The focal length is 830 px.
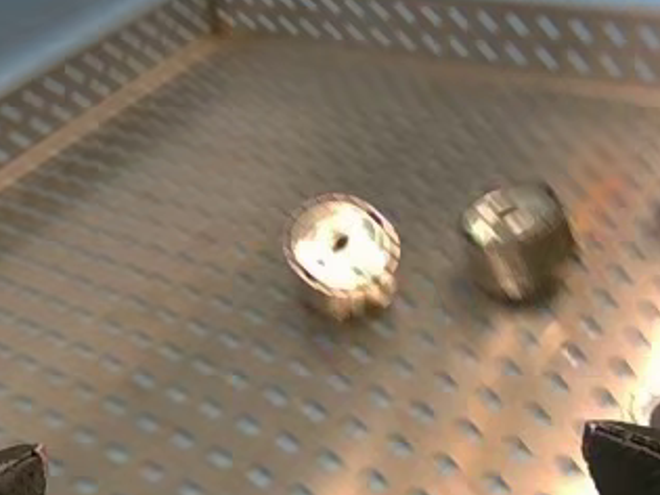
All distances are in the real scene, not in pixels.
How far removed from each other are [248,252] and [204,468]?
0.378ft

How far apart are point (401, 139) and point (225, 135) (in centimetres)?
8.9

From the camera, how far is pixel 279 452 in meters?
0.263

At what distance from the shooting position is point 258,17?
1.700ft

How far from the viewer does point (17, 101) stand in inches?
16.72

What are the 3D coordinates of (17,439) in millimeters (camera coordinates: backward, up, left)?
(-271, -66, 108)

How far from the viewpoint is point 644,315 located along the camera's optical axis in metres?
0.304

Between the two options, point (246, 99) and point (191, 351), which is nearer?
point (191, 351)

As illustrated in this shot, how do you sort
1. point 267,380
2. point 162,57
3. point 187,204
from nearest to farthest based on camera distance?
point 267,380
point 187,204
point 162,57

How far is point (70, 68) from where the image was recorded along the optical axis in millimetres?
448

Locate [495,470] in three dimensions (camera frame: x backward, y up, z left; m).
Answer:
(-0.250, -0.067, -0.049)

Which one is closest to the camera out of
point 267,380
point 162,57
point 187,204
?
point 267,380

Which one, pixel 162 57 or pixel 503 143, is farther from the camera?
pixel 162 57

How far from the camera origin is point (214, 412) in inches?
10.94

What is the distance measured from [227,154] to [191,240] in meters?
0.069

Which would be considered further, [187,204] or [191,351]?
[187,204]

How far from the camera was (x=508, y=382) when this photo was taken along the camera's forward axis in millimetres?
279

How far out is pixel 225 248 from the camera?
35.3 centimetres

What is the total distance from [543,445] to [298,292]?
0.112 meters

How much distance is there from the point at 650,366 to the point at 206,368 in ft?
0.492

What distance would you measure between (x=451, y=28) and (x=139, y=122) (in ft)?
0.562

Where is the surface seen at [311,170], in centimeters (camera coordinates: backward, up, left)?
(-39.5, 3.5, 1.0)

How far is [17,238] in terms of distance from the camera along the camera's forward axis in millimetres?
371
